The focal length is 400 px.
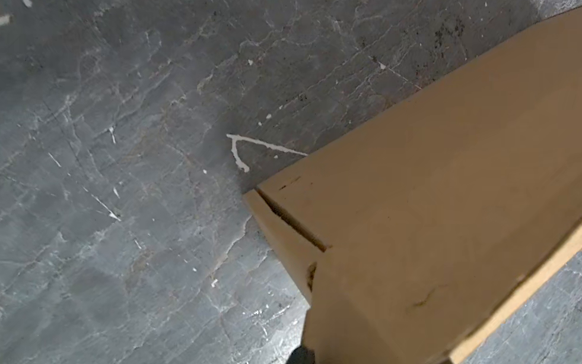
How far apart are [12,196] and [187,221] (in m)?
0.087

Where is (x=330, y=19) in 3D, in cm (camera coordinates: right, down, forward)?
(2.9, -10.6, 27.0)

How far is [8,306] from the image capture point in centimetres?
25.1

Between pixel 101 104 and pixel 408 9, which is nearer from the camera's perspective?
pixel 101 104

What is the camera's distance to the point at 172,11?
0.253 meters

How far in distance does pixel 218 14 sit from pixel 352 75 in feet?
0.311

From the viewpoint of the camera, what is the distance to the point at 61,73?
0.806ft

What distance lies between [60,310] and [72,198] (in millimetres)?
58

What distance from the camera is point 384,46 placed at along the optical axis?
278 millimetres

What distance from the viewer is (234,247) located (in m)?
0.270

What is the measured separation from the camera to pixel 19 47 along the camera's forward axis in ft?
0.791

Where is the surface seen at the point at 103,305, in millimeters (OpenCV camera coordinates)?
(-102, 64, 259)

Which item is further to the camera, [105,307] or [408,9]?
[408,9]

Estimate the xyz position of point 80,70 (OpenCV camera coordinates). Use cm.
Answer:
(-11.4, -6.0, 24.7)

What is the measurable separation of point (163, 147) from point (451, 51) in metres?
0.215

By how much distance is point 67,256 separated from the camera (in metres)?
0.254

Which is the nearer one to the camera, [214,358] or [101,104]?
[101,104]

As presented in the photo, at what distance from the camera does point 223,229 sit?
0.878ft

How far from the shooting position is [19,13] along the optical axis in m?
0.240

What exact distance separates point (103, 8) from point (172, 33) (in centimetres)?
3.7

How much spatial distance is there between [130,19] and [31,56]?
0.053 m
